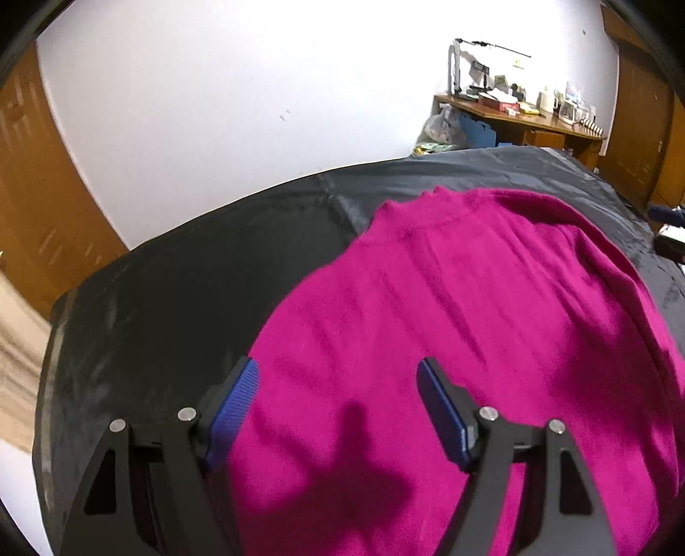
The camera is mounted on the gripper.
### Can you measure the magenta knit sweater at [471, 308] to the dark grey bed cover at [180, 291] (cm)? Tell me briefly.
The distance is about 34.5 cm.

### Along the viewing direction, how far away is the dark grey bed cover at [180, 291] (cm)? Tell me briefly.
Roughly 31.0 cm.

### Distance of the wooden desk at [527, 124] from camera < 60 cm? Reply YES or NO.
NO.

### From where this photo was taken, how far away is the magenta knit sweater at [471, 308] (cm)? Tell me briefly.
Approximately 21.4 cm.

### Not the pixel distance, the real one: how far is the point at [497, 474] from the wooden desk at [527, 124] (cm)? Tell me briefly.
That's roughly 169.9 cm.

